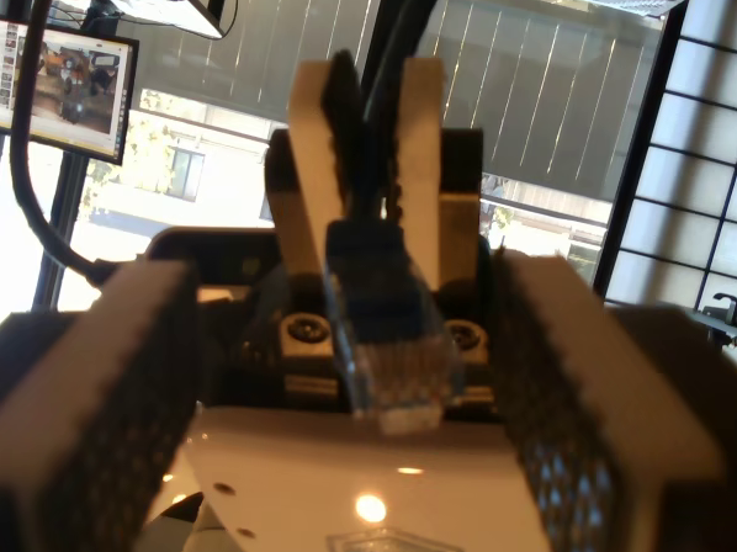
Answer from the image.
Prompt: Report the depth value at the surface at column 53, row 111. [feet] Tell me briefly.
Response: 6.9ft, roughly.

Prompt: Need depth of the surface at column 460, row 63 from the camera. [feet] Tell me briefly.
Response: Around 8.9ft.

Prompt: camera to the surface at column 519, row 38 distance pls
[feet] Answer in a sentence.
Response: It's roughly 8.8ft from the lens.

